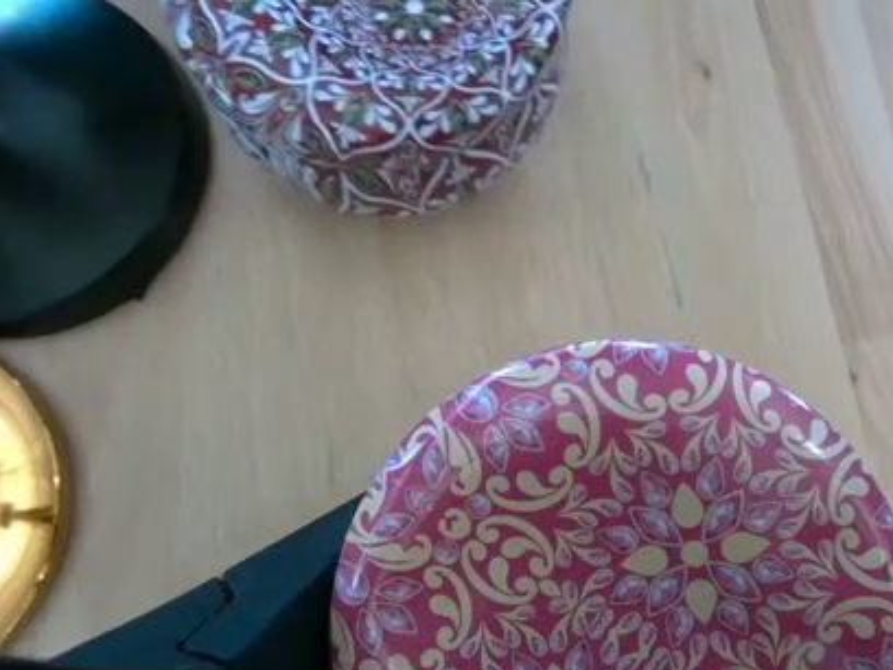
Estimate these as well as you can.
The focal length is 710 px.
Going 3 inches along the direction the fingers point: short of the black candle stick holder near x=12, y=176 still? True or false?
False.
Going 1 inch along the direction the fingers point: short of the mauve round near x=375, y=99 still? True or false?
False.
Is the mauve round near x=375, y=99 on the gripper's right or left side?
Left.
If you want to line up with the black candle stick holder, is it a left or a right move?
Left.
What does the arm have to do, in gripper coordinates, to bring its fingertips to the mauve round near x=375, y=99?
1.3 inches to the left, then 2.4 inches up, then 0.6 inches forward.
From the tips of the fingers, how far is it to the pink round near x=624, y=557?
1.3 inches.
